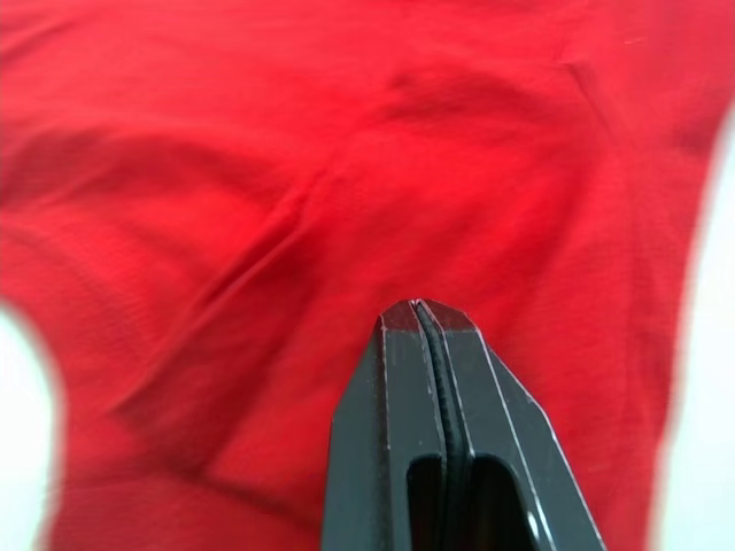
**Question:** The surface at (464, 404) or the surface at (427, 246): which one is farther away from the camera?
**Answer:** The surface at (427, 246)

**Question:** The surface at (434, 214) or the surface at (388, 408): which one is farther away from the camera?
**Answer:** The surface at (434, 214)

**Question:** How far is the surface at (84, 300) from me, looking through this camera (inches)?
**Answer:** Roughly 4.6 inches

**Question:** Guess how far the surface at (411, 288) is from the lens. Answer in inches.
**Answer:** Roughly 4.0 inches

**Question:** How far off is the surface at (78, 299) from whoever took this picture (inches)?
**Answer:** Roughly 4.6 inches

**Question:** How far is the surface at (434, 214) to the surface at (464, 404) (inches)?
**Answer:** Roughly 2.2 inches

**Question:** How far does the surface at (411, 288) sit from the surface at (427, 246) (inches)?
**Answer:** Roughly 0.4 inches

